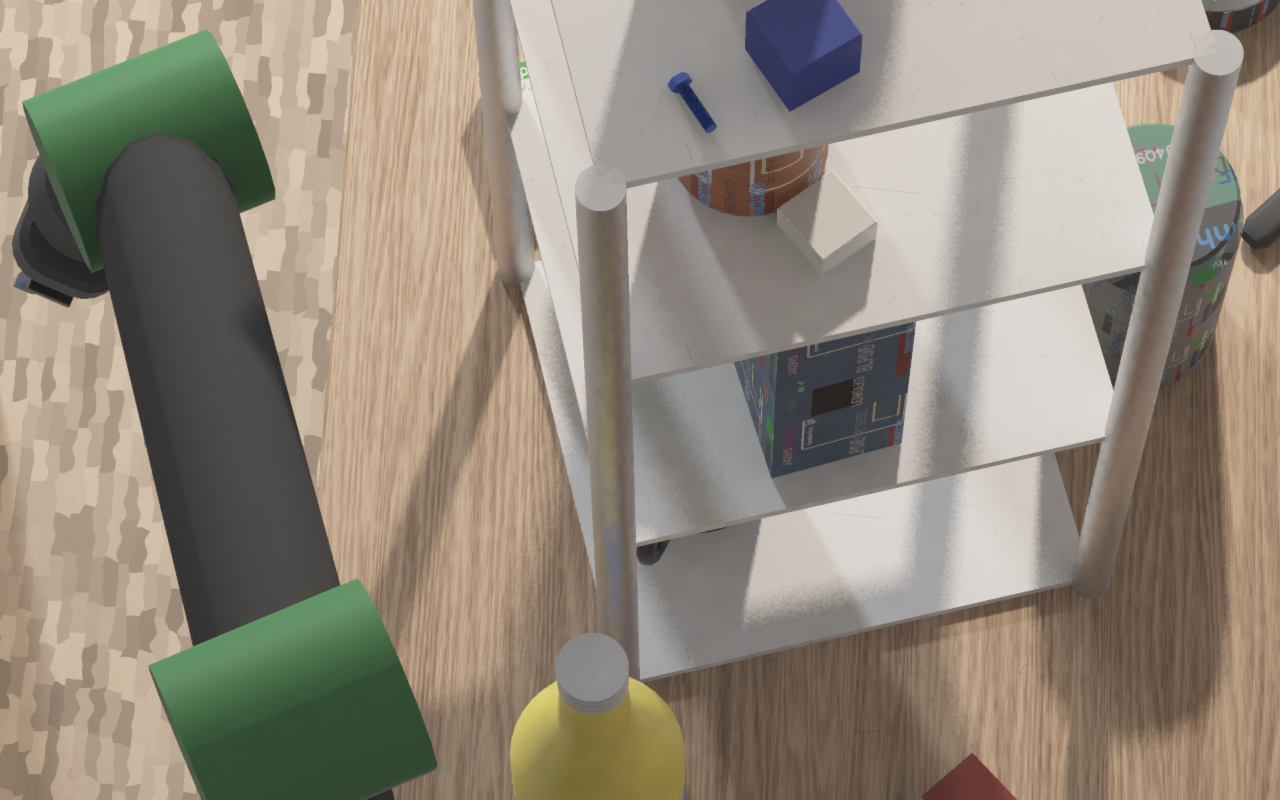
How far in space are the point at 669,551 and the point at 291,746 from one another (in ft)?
2.029

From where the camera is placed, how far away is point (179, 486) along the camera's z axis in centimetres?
165.6

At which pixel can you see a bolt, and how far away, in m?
(691, 100), 1.629 m

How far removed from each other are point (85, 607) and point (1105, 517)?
1115 millimetres

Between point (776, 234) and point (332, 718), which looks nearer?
point (332, 718)

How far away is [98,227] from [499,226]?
0.409 m

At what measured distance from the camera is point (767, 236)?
1818mm

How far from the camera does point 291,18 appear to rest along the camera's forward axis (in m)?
3.169

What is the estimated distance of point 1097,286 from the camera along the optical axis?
2097 millimetres

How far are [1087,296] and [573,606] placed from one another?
0.290 meters

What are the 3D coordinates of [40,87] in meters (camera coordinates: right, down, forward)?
(-0.425, -0.221, 3.150)

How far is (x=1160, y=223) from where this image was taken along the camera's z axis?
1.767 meters

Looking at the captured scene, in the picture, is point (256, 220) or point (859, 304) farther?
point (256, 220)

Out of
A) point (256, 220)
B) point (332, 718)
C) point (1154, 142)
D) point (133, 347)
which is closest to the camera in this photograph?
point (332, 718)

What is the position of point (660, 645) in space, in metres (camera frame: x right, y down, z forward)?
(0.010, 0.118, 2.143)

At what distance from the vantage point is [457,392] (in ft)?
7.221

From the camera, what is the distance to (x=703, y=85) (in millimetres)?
1638

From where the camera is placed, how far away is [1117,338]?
2135mm
